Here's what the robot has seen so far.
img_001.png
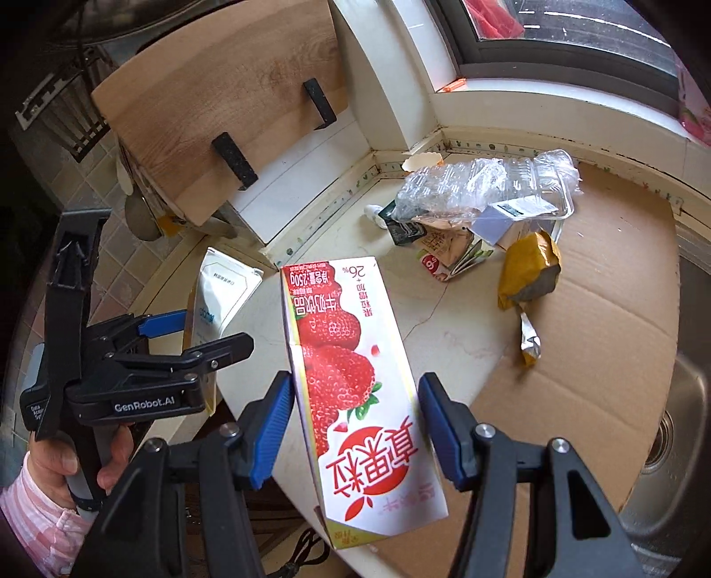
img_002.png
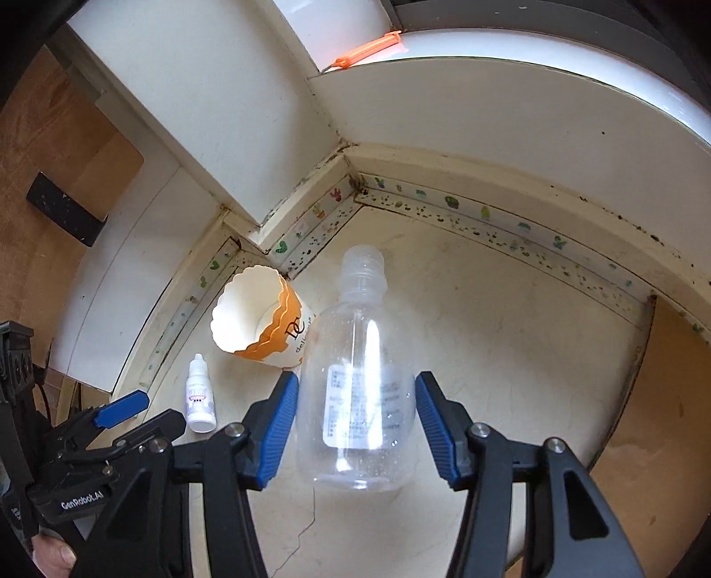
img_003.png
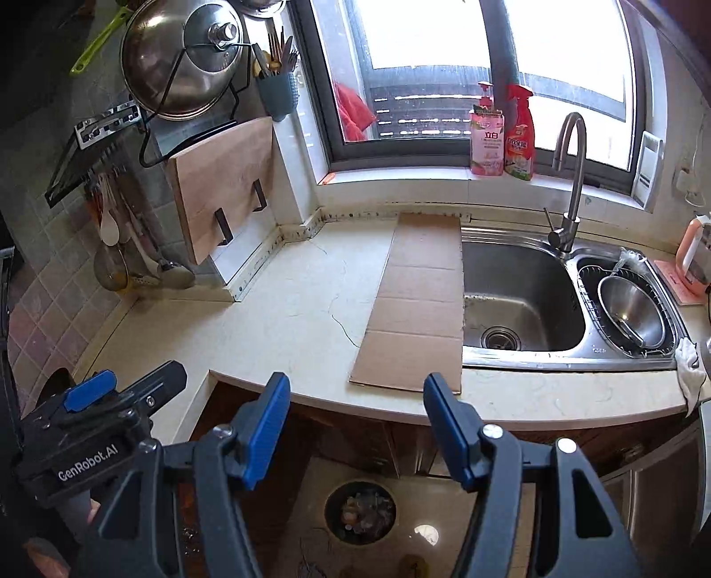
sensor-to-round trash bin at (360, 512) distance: 72.0cm.
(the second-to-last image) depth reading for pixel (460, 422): 8.1cm.
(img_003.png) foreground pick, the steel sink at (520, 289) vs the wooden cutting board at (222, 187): The wooden cutting board.
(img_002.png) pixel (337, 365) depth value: 10.9cm.
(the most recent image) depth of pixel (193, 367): 46.6cm.
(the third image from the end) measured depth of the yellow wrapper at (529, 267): 18.2cm.
